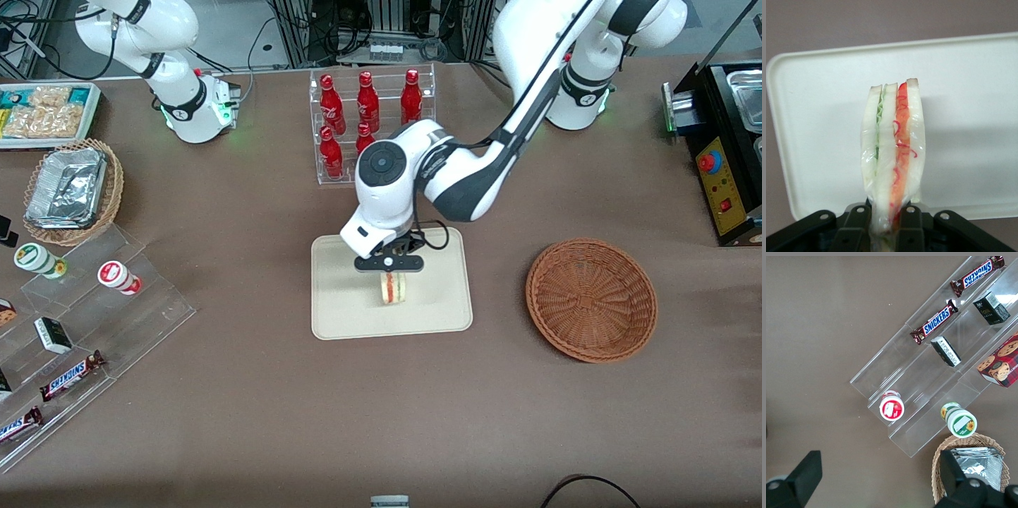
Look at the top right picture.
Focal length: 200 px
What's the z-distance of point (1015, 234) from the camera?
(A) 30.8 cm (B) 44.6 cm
(A)
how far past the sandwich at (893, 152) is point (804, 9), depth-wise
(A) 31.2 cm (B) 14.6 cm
(B)
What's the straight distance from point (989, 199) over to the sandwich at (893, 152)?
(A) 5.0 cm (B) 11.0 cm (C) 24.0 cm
(C)
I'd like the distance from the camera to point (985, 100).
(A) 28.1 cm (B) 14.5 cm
(A)
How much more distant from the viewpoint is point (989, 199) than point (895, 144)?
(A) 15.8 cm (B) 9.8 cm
(A)
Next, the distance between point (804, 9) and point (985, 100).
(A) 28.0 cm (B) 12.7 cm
(A)
